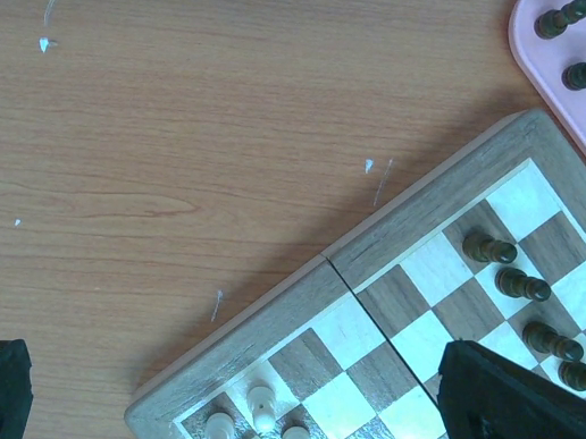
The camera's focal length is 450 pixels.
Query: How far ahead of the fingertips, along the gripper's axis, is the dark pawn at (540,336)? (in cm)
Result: about 11.1 cm
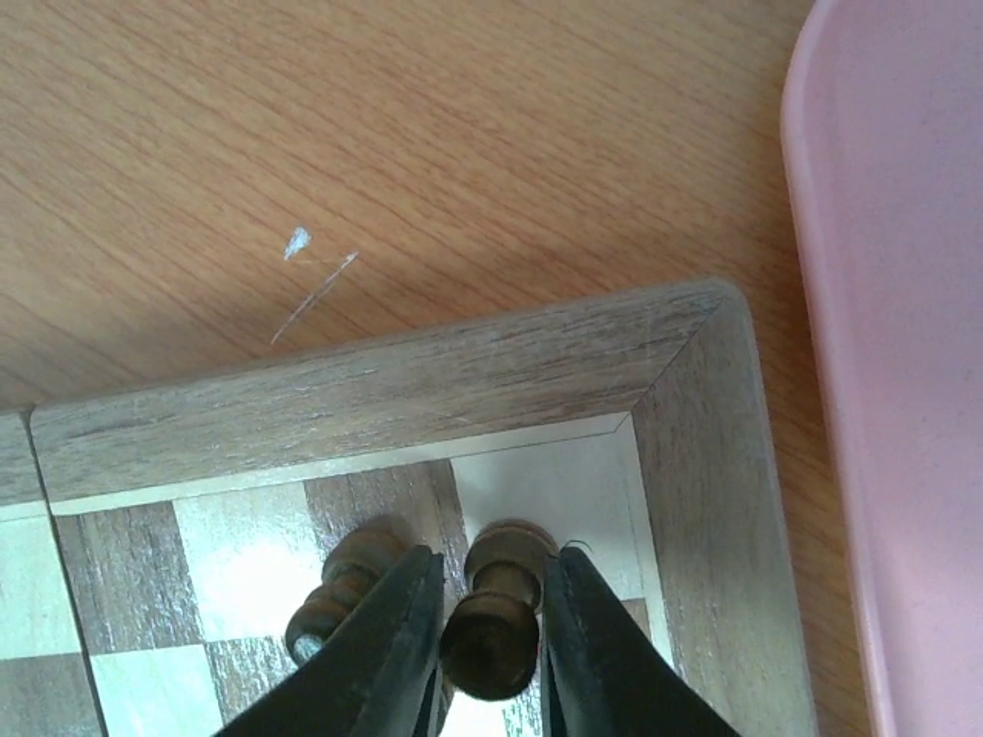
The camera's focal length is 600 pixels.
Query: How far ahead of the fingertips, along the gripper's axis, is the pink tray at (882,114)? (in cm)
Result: about 5.1 cm
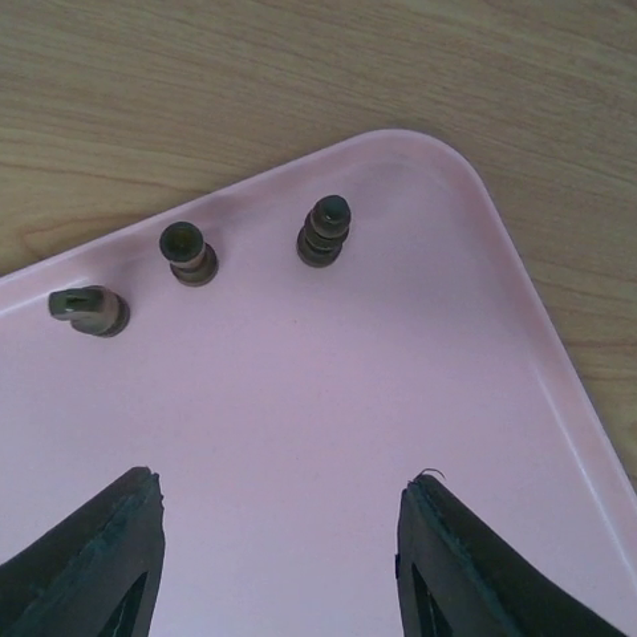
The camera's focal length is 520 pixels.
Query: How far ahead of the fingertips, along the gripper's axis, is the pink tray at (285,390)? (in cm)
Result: about 8.6 cm
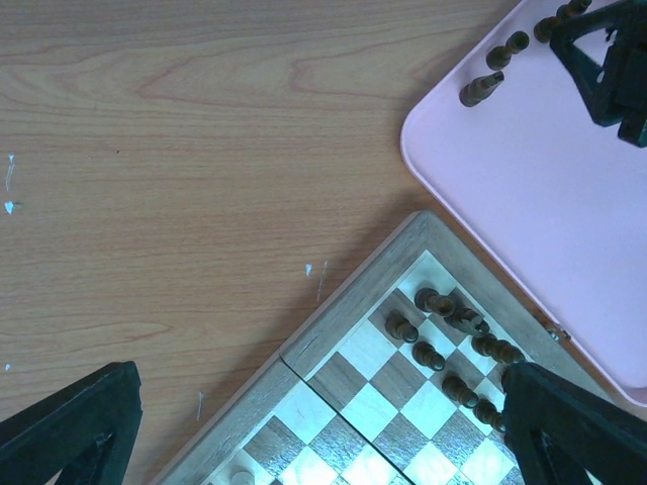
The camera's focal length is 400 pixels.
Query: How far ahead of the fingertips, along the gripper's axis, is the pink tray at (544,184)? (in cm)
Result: about 22.8 cm
